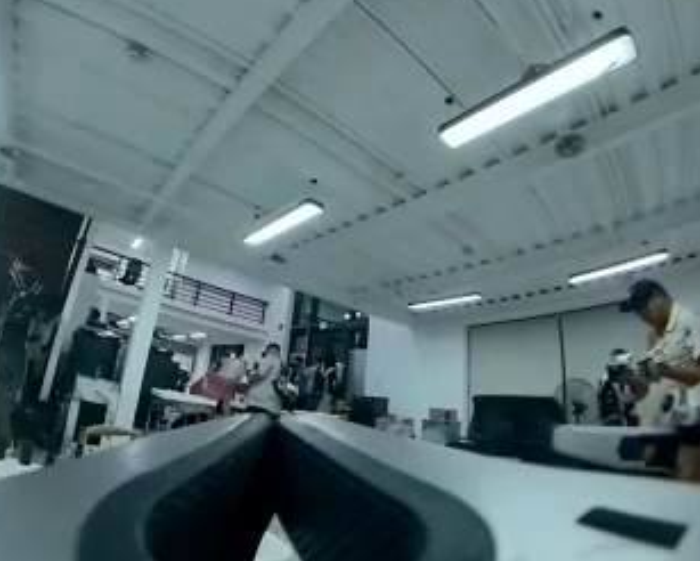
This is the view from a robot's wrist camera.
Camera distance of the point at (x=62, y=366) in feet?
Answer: 9.8 ft.
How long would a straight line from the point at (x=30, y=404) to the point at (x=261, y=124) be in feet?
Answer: 11.7 ft.
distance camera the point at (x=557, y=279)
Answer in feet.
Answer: 17.0 ft.
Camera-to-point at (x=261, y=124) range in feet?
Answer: 7.8 ft.
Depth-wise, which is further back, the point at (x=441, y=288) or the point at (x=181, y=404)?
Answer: The point at (x=441, y=288).
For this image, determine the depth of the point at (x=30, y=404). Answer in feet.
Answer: 8.1 ft.
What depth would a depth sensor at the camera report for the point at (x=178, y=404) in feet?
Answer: 11.7 ft.
